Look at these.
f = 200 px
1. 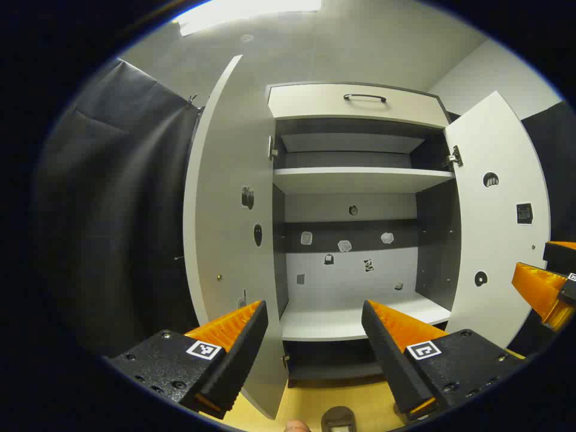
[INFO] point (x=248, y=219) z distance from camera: 30 cm
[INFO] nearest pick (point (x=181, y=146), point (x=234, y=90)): Point (x=234, y=90)
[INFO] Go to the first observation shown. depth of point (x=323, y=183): 51 cm
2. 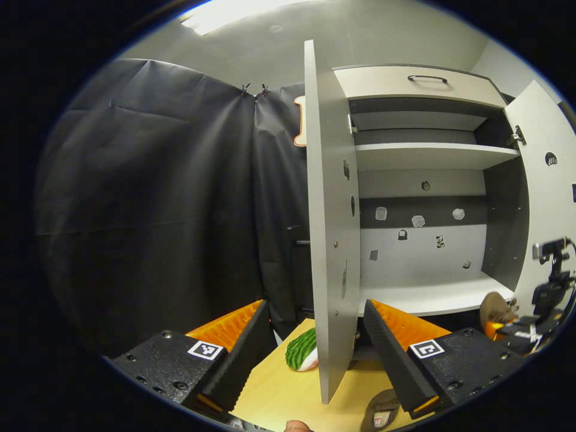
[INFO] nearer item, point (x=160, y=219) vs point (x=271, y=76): Point (x=160, y=219)
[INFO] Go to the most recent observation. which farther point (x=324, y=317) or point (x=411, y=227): Point (x=411, y=227)
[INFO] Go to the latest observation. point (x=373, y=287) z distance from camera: 55 cm
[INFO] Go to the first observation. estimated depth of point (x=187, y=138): 81 cm
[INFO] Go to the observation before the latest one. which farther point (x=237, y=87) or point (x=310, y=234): Point (x=310, y=234)
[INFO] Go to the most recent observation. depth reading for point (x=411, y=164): 48 cm
